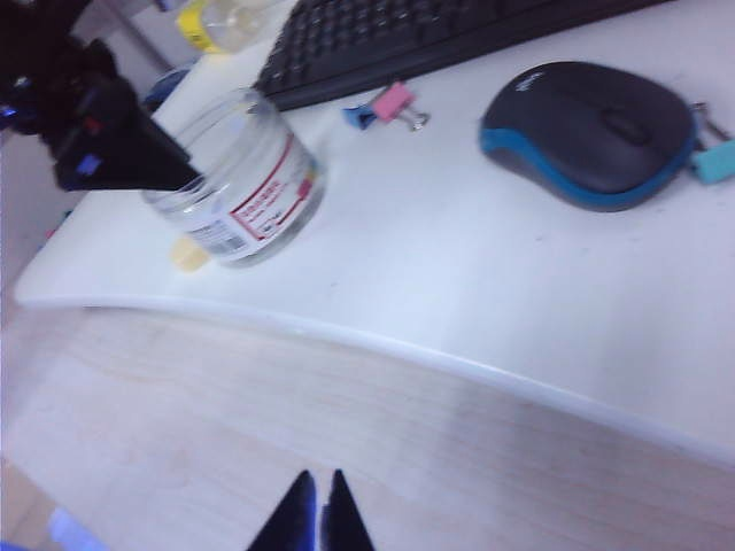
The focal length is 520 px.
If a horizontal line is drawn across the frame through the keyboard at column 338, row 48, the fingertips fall below it.
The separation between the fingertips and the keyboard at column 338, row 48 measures 38.7 centimeters.
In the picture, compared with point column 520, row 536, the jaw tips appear higher.
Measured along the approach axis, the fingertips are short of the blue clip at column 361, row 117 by 30.6 centimeters.
